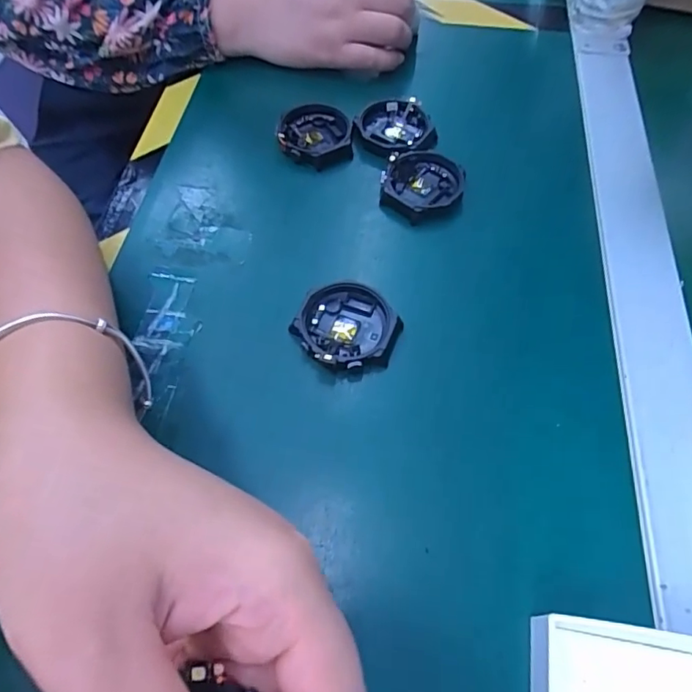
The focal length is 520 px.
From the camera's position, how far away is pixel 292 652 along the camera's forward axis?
0.134m

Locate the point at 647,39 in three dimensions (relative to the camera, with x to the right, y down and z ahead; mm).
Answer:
(267, -272, 446)

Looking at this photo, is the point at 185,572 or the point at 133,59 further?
the point at 133,59

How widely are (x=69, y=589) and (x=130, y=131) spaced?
52.9 cm

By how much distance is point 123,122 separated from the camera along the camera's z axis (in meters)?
0.534

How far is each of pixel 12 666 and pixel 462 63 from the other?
19.24 inches

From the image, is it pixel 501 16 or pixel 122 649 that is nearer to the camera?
pixel 122 649

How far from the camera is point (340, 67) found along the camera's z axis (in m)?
0.378

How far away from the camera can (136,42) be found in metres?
0.363

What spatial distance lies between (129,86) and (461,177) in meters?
0.271

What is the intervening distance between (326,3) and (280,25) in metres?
0.037

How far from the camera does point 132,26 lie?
0.355m

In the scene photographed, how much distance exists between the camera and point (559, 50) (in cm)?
41.6

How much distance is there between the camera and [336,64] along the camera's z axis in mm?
376

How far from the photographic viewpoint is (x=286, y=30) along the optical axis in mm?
364

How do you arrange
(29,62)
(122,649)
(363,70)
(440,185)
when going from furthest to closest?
(29,62)
(363,70)
(440,185)
(122,649)

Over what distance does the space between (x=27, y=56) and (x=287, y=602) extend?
475mm

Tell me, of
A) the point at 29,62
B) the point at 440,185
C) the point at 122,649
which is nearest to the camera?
the point at 122,649

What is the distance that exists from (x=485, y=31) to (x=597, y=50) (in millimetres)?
89

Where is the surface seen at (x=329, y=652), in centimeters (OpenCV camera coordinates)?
(-0.4, 7.8, 13.6)

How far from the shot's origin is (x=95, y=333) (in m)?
0.193

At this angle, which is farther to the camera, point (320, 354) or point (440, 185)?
point (440, 185)

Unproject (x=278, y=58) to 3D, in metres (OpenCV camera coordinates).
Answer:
(-0.051, -0.216, 0.381)
